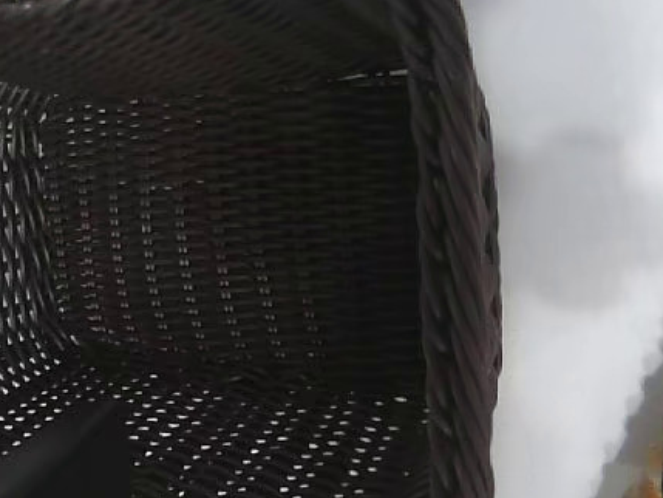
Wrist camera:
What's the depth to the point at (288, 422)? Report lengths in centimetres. Estimated at 33.2 cm.
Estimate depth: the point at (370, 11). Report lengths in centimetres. Maybe 24.2 cm.
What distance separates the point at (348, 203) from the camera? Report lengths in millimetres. 342 mm.
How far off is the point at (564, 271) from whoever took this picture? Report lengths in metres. That's 0.307 m.
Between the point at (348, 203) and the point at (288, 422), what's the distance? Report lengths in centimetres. Around 9.6 cm.
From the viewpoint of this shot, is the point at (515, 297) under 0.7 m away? yes
